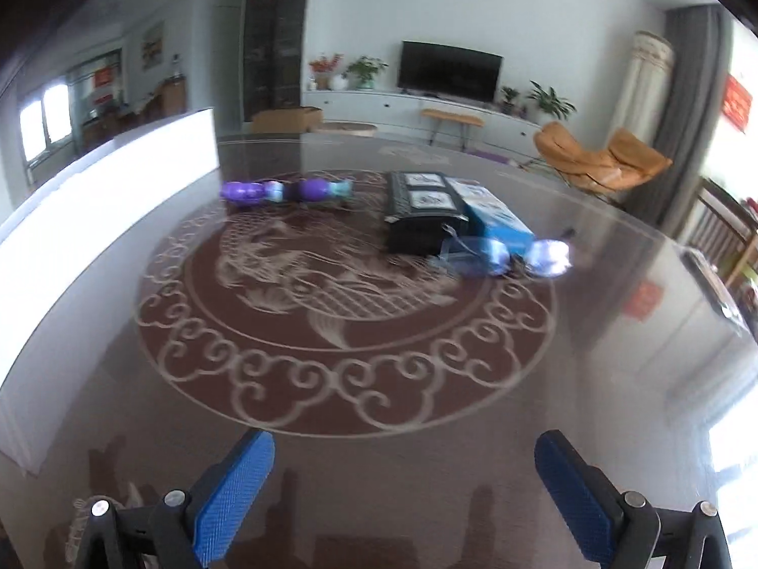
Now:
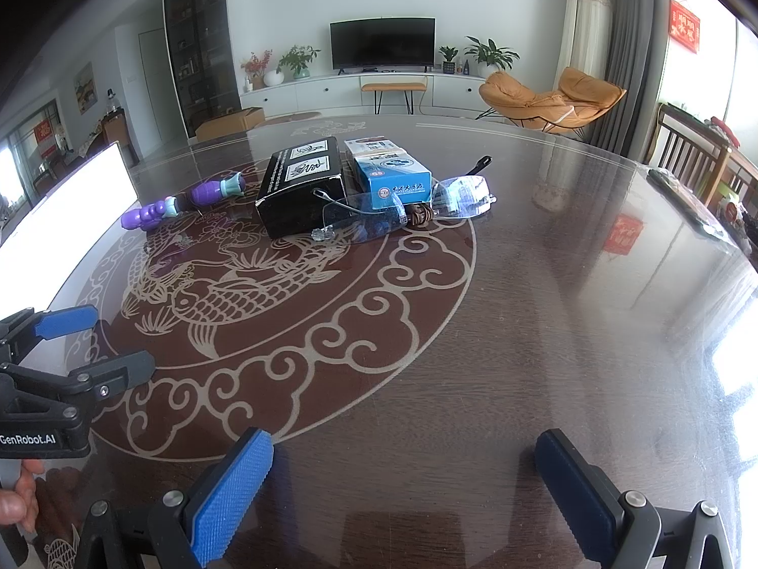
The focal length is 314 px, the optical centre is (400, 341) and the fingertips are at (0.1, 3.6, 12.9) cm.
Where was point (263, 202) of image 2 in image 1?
[396, 221]
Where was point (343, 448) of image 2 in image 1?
[470, 440]
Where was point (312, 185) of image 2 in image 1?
[441, 220]
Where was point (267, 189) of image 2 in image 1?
[395, 209]
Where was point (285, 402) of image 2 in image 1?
[417, 397]
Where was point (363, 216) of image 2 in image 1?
[477, 258]
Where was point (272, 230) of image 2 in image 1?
[391, 246]
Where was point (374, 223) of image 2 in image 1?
[485, 266]
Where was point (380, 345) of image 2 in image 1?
[492, 366]
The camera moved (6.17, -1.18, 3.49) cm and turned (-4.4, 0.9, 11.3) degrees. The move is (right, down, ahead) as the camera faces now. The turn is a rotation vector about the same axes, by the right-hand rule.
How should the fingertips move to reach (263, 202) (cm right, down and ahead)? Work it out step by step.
Same point in image 1: (396, 221)
Lens distortion: too large to triangulate
Estimated depth ~ 17.4 cm
Right of the camera ~ -8.9 cm
Down from the camera ~ -9.0 cm
From the fingertips = (right, down, depth) - fingertips = (-8.9, -9.0, 17.4) - (0.1, 3.6, 12.9) = (-9.0, -12.6, 4.5) cm
Would closing now pinch that exact spot? no
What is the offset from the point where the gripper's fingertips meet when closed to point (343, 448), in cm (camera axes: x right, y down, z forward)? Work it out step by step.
Same point in image 1: (470, 440)
Lens distortion: small
With the camera's turn undone = (470, 440) rotated by (4.4, -0.9, -11.3) degrees = (479, 399)
Shift in x = 479 - 343 = 136 px
Pixels from centre = 479 - 400 = 79 px
Depth = (focal length * move right - pixels from centre * move ahead) / shift = (314 * 6.17 - 79 * 3.49) / 136 = (1937.38 - 275.71) / 136 = 1661.67 / 136 = 12.2 cm
Right of the camera ~ -2.4 cm
Down from the camera ~ 4.4 cm
From the fingertips = (right, down, depth) - fingertips = (-2.4, 4.4, 12.2) - (0.1, 3.6, 12.9) = (-2.5, 0.8, -0.7) cm
Would closing now pinch that exact spot? maybe
